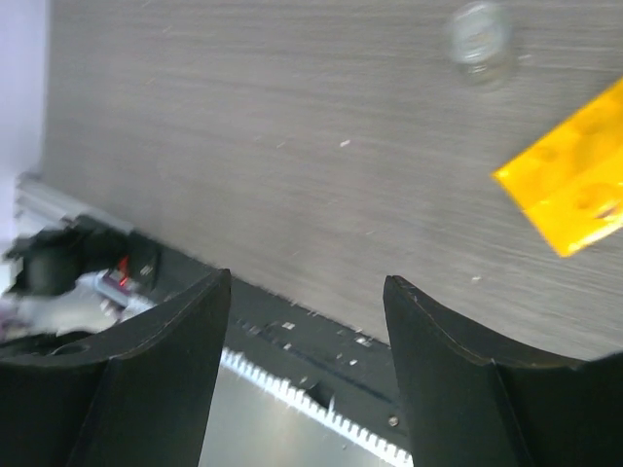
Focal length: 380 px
[request] Looking at this photo, is the surface at 35,179 or the surface at 276,16 farther from where the picture was taken?
(A) the surface at 35,179
(B) the surface at 276,16
[reply] A
[request] the surface at 414,311 further from lens than the surface at 320,39
(A) No
(B) Yes
[reply] A
[request] How far into the scene is the surface at 538,113, counting from the camera?
(A) 12.3 inches
(B) 6.4 inches
(C) 23.6 inches
(D) 3.4 inches
[reply] A
[request] Compute the norm of the vector from the surface at 538,113 to the surface at 229,116.
(A) 20.7 inches
(B) 13.0 inches
[reply] B
[request] Give me the range from the camera to the surface at 229,116.
(A) 18.3 inches
(B) 10.0 inches
[reply] A
[request] Does the surface at 369,434 lie beyond 30 inches of the camera?
(A) No
(B) Yes
[reply] A
